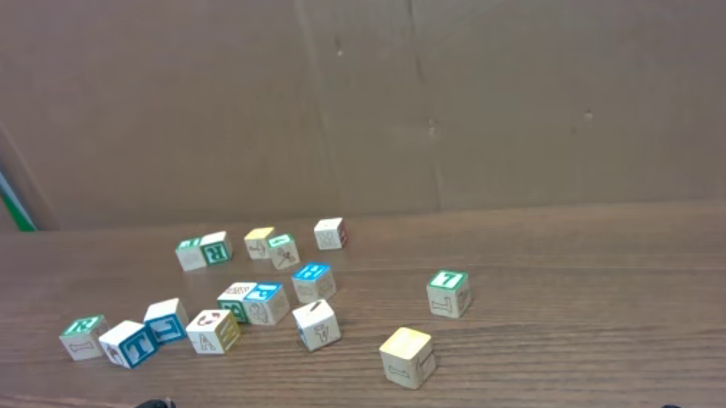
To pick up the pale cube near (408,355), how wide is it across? About 4.6 centimeters.
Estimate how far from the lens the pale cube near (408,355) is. About 33.9 centimeters.
